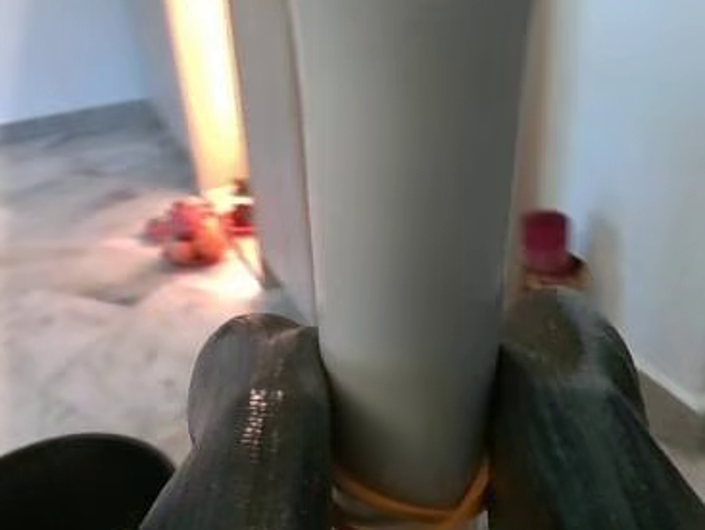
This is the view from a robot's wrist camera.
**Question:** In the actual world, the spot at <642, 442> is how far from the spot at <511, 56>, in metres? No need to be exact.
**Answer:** About 0.04 metres.

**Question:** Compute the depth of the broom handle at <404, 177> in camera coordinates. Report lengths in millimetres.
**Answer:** About 70 millimetres.

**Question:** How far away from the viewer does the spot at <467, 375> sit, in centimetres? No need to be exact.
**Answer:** About 8 centimetres.

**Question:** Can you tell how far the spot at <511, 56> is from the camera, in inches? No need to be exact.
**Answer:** About 3 inches.

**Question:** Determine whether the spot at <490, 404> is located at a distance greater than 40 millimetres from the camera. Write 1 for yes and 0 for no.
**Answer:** 1

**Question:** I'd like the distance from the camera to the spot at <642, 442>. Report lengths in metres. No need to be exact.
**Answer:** About 0.07 metres.

